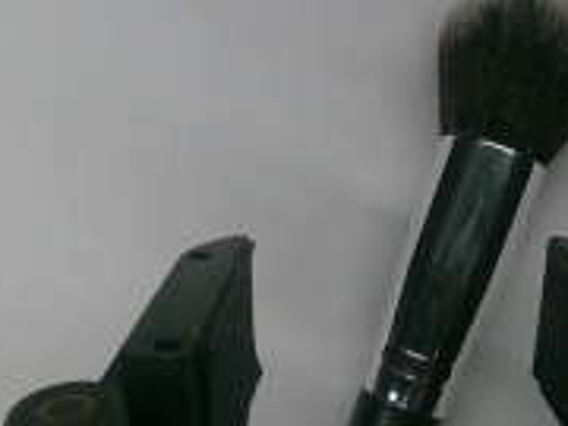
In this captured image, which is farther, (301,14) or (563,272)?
(301,14)

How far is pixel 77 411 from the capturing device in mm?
70

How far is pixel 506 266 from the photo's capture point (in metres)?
0.126

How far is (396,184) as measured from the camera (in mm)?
146

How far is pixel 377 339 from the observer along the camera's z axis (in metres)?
0.131

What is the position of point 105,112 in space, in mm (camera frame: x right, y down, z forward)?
(-40, -23, 163)

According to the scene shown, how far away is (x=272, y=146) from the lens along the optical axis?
0.504 feet

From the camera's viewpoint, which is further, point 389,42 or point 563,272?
point 389,42

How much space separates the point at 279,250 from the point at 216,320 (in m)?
0.069

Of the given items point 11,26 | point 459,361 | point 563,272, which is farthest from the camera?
point 11,26

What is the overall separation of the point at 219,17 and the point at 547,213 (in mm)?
84

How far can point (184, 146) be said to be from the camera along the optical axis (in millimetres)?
158

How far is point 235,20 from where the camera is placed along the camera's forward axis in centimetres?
16.0

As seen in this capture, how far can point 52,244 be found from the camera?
0.162 m

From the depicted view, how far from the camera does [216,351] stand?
0.262 ft

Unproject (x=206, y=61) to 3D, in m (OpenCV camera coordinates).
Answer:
(-0.017, -0.034, 0.160)

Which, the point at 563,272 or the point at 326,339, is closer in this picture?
the point at 563,272

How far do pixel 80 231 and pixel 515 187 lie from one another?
3.79 inches

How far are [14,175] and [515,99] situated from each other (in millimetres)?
113

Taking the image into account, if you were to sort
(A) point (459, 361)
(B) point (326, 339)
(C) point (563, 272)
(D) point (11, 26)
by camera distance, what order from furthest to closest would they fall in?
(D) point (11, 26), (B) point (326, 339), (A) point (459, 361), (C) point (563, 272)

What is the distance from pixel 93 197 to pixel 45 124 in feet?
0.069

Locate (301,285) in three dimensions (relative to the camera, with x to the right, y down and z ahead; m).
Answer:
(0.004, 0.016, 0.148)

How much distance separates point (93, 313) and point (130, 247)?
0.017 meters
